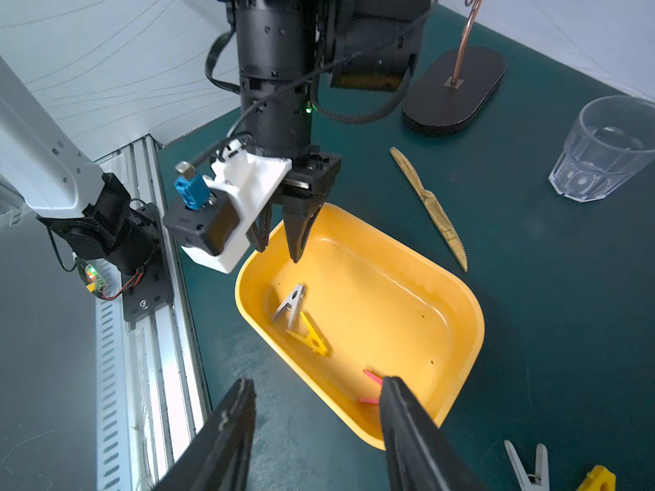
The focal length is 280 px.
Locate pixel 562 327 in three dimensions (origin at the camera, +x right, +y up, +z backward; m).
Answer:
(0.255, -0.083, -0.324)

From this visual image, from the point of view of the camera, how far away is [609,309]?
32.8 cm

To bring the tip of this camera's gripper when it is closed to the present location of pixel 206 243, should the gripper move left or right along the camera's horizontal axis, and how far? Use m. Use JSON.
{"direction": "left", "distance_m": 0.068}

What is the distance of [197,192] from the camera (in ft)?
0.495

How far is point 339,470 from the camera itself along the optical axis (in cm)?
27.9

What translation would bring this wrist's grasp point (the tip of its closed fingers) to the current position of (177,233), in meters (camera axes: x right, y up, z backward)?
(-0.088, 0.056, -0.063)

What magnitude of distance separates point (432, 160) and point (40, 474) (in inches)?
25.86

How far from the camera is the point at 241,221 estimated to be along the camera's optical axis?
18.0 centimetres

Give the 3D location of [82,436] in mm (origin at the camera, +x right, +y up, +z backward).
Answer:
(-300, -218, -315)

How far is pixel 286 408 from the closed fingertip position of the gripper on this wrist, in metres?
0.251

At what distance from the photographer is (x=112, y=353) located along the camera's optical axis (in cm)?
36.3

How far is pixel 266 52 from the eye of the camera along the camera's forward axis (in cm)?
18.2

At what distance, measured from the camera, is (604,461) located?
26.6 centimetres

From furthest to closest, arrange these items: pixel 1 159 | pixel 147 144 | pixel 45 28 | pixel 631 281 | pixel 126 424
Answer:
pixel 147 144
pixel 45 28
pixel 631 281
pixel 126 424
pixel 1 159

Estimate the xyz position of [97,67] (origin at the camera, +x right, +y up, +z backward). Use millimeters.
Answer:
(-430, 309, -474)

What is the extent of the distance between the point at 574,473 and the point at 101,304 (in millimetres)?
595

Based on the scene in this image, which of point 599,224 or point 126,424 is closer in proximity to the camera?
point 126,424

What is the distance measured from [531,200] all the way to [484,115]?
0.594 ft

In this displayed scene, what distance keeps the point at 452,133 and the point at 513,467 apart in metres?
0.431

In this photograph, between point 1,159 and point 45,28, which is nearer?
point 1,159

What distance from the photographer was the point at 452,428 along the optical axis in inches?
11.34

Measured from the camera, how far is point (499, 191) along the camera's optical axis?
16.66 inches

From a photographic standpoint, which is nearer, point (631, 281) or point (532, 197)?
point (631, 281)

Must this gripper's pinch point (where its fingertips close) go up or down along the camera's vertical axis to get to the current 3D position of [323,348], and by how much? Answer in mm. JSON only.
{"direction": "down", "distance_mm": 65}

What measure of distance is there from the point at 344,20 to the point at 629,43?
533 millimetres

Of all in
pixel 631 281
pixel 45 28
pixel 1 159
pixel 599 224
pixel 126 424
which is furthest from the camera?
pixel 45 28

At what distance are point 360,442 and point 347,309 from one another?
0.131 m
